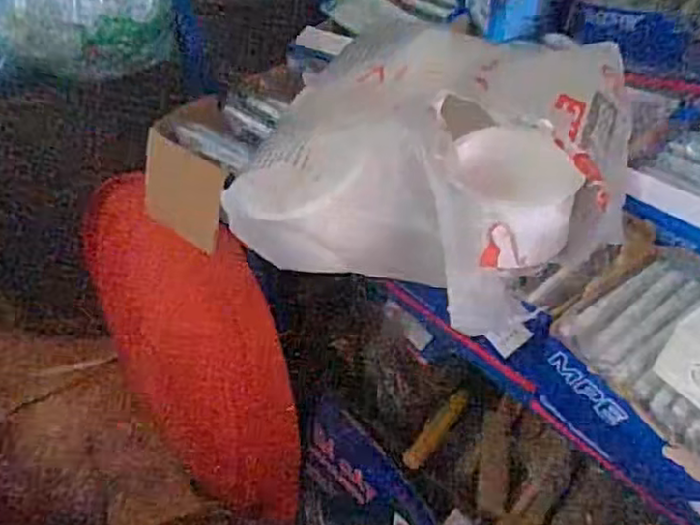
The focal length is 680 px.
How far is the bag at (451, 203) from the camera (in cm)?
52.2
